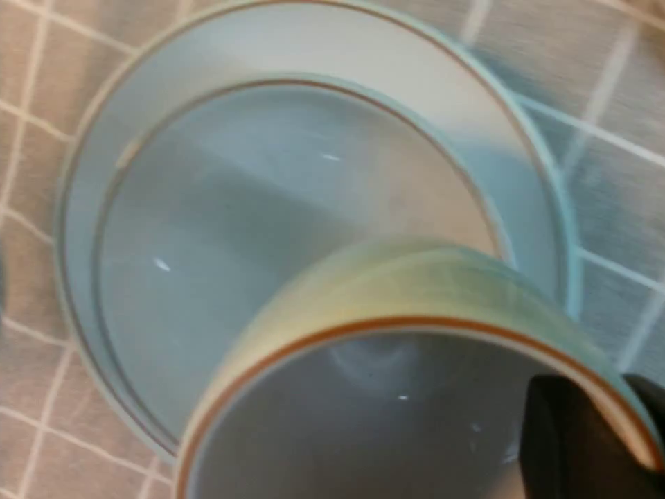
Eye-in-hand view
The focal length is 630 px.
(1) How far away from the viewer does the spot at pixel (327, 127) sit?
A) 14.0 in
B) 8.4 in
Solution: B
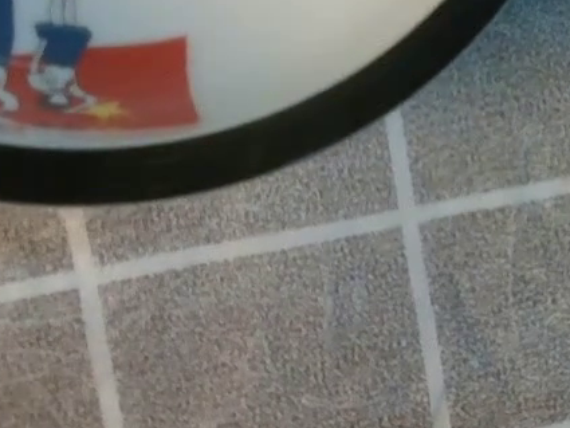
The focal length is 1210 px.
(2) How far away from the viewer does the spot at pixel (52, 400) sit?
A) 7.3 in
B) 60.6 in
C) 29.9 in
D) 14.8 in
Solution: A
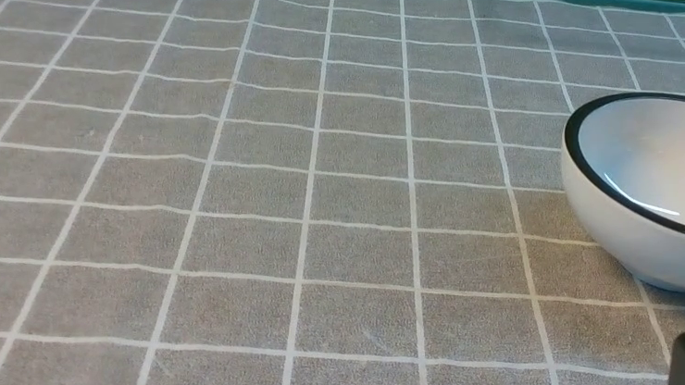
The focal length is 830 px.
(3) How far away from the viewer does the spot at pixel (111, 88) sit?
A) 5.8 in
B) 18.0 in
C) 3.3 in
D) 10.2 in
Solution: B
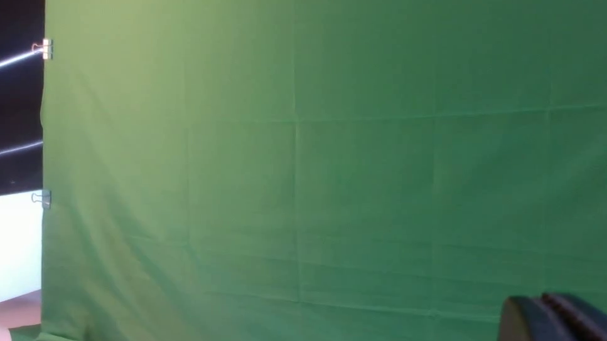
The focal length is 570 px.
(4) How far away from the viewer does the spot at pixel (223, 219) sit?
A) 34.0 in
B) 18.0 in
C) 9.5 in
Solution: A
